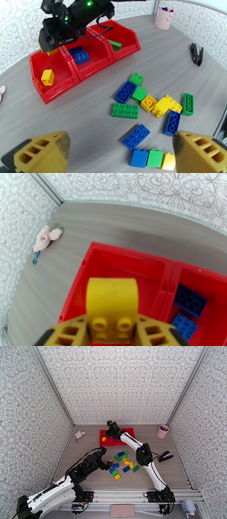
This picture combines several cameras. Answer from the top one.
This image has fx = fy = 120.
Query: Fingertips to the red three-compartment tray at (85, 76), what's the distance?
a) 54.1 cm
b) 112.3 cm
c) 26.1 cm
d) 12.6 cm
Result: c)
